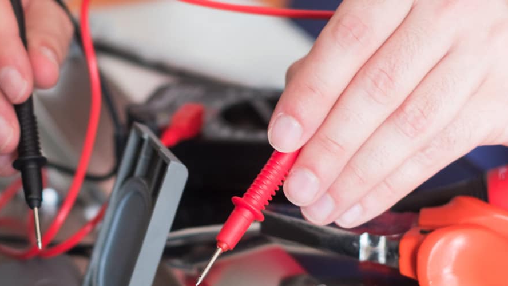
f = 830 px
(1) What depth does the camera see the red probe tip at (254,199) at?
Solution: 309 mm
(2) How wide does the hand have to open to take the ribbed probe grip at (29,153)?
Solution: 10 mm
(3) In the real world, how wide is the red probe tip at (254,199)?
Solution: 9 mm
